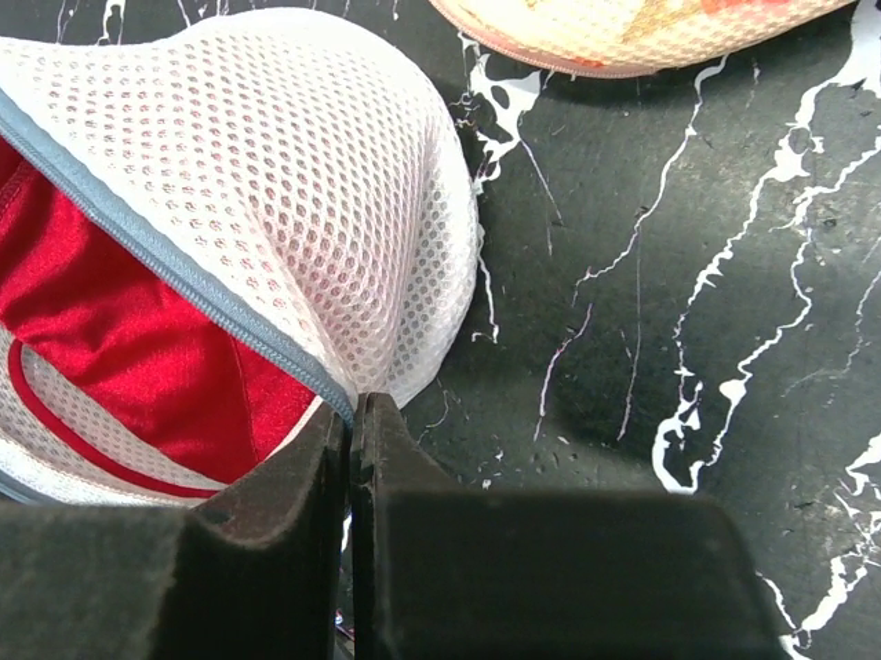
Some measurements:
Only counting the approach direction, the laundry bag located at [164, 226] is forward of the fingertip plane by 1.0 cm.
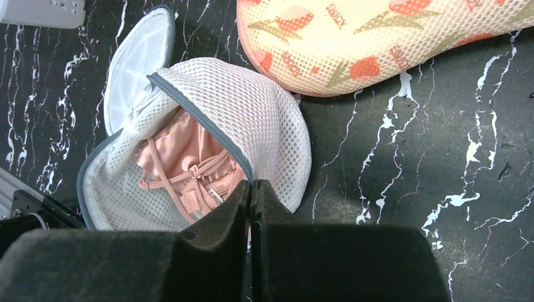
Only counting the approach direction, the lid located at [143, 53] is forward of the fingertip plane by 18.7 cm.
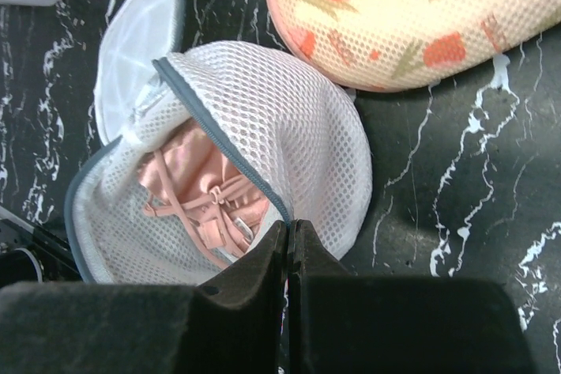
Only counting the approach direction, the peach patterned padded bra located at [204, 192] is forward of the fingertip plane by 6.4 cm.
